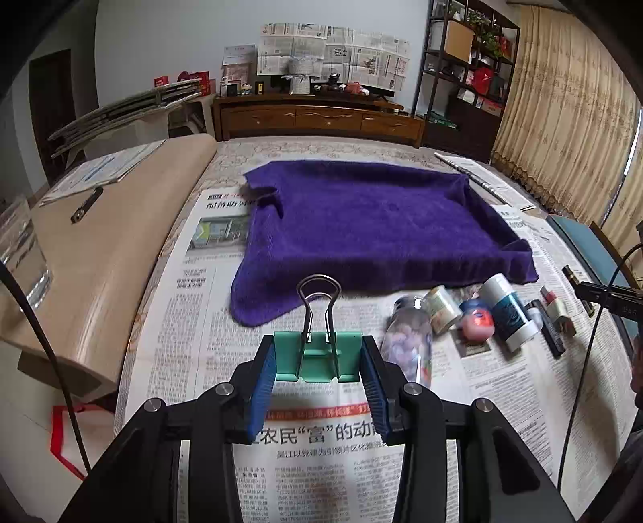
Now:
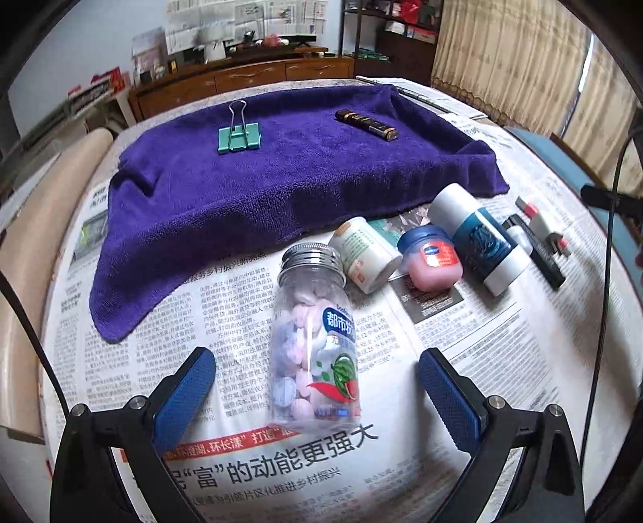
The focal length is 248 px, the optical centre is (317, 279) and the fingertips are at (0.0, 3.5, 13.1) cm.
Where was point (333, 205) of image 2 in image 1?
[425, 273]
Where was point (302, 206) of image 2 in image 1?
[408, 271]
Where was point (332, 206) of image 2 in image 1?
[424, 274]
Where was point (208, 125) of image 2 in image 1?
[324, 176]
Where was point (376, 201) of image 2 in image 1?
[450, 276]
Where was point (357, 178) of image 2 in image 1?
[443, 260]
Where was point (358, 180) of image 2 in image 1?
[443, 261]
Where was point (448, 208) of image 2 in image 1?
[492, 289]
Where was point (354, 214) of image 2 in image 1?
[437, 282]
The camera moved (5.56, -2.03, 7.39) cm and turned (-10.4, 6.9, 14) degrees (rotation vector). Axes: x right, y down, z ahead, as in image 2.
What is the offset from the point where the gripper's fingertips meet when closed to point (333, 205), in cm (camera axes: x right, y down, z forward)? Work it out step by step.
In image 1: (425, 273)
Lens distortion: too large to triangulate
Depth by eye ≈ 14.4 cm
Right of the camera ≈ 0.9 cm
Down from the camera ≈ -4.5 cm
From the fingertips = (right, down, depth) − fingertips = (0.9, -4.5, 14.4) − (0.0, 3.5, 13.1) = (0.9, -8.0, 1.3) cm
If I closed now, would that point be between the fingertips? no
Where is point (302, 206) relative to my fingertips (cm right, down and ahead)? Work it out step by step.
In image 1: (408, 271)
Lens distortion: too large to triangulate
Depth by eye ≈ 13.7 cm
Right of the camera ≈ -0.8 cm
Down from the camera ≈ -4.2 cm
From the fingertips = (right, down, depth) − fingertips = (-0.8, -4.2, 13.7) − (0.0, 3.5, 13.1) = (-0.8, -7.7, 0.6) cm
If I closed now, would that point be between the fingertips? no
